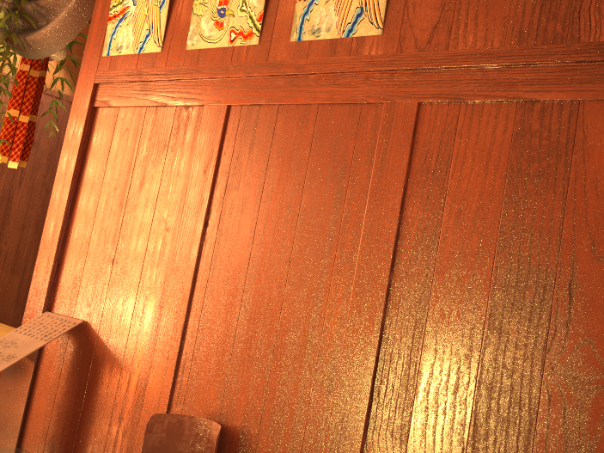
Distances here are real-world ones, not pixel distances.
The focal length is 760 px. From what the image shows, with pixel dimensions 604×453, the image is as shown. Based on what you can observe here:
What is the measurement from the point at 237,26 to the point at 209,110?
1.04ft

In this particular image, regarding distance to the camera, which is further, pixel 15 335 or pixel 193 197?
pixel 15 335

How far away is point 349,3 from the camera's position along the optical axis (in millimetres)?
2397

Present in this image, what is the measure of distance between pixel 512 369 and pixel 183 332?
1.22 metres

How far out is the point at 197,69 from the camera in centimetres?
284

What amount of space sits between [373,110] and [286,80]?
0.39m

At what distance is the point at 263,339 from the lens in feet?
7.97

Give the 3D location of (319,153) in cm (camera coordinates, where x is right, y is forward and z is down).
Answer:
(6, 242, -23)

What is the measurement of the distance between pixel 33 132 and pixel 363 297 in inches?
127

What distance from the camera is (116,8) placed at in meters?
3.23

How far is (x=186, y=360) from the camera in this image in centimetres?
264

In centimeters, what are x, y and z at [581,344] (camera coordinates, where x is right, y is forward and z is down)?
(67, 177, 28)

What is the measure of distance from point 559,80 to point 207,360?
144 cm

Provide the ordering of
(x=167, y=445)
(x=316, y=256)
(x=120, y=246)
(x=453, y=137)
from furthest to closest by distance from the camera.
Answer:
(x=120, y=246), (x=167, y=445), (x=316, y=256), (x=453, y=137)

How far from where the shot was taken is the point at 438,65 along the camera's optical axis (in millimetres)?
2141

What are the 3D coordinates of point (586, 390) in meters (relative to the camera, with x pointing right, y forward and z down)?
(0.67, 1.74, 0.39)

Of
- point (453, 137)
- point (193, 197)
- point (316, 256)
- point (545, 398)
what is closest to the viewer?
point (545, 398)

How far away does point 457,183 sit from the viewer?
206cm

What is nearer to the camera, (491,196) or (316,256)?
(491,196)

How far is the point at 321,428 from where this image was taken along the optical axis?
87.6 inches

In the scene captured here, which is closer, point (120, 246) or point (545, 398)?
point (545, 398)

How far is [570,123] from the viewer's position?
1.88 metres

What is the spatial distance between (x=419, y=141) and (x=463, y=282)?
0.44 meters
